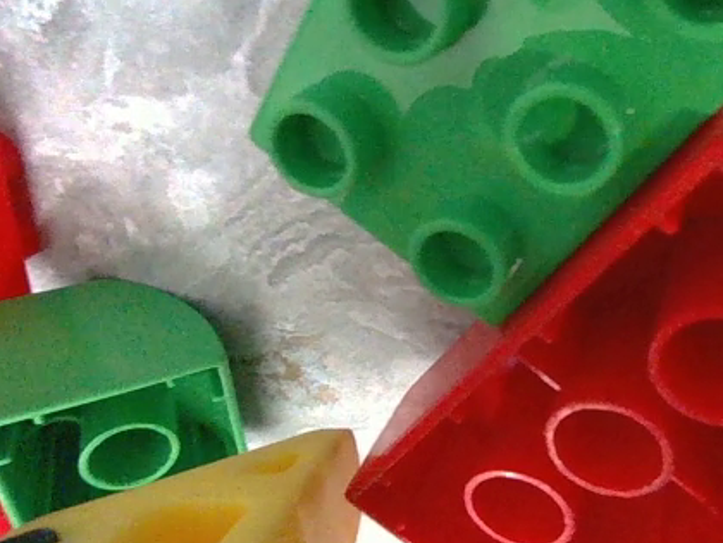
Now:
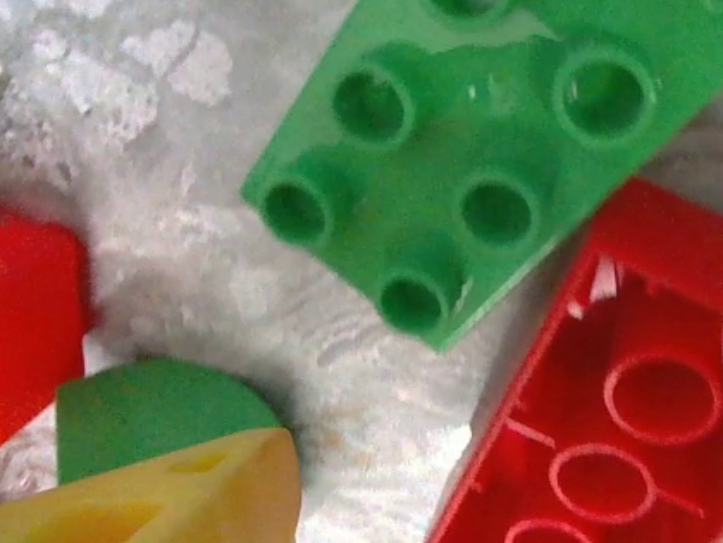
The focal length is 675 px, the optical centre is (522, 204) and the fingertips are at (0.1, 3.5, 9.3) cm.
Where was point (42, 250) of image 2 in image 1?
out of view
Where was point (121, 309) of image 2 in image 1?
[65, 225]
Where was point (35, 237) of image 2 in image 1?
out of view
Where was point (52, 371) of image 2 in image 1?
out of view
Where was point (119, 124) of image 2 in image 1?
[33, 3]
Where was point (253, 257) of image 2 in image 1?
[190, 157]
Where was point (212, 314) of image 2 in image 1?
[155, 227]
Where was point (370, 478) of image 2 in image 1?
[337, 415]
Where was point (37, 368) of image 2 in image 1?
out of view
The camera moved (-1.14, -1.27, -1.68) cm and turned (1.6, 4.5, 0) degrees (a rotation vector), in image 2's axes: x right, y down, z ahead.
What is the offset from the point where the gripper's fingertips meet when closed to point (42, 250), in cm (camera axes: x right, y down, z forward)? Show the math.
Same point in image 1: out of view, so can't triangulate
Depth by eye ≈ 10.6 cm
Right of the camera = (x - centre x) × depth / focal length = (42 - 522) × 10.6 / 675 = -7.5 cm
Down from the camera = (y - centre y) × depth / focal length = (250 - 204) × 10.6 / 675 = 0.7 cm
From the fingertips = (right, down, depth) - fingertips = (-7.5, 0.7, 10.6) - (0.1, 3.5, 9.3) = (-7.6, -2.8, 1.3) cm
Between the fingers? no
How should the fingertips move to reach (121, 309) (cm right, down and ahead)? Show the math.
Same point in image 1: (65, 225)
Lens distortion: small
Without the rotation = (65, 225) rotated by (-1.6, -4.5, 0) degrees = (-18, 246)
Shift in x = -18 - 121 = -139 px
Pixels from centre = -18 - 522 = -540 px
Depth = (focal length × move right - pixels from centre × move ahead) / shift = (675 × (-1.14) - (-540) × (-1.68)) / (-139) = (-769.5 - 907.2) / (-139) = -1676.7 / (-139) = 12.1 cm
Right of the camera = (x - centre x) × depth / focal length = (121 - 522) × 12.1 / 675 = -7.2 cm
Down from the camera = (y - centre y) × depth / focal length = (309 - 204) × 12.1 / 675 = 1.9 cm
From the fingertips = (right, down, depth) - fingertips = (-7.2, 1.9, 12.1) - (0.1, 3.5, 9.3) = (-7.3, -1.6, 2.8) cm
Between the fingers? no
